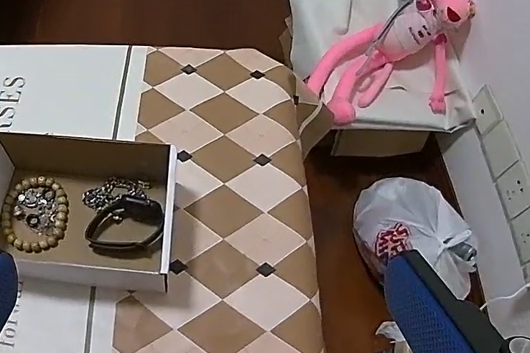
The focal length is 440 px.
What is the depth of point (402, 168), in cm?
97.1
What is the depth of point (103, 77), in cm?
52.6
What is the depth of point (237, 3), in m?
1.312
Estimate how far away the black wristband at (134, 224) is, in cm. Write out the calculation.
Physical size ≈ 7.2 cm
Endpoints: (88, 224), (163, 224)
Apparent size = 163 - 88 = 75 px
Distance = focal length · physical size / apparent size = 440 · 7.2 / 75 = 42.2 cm
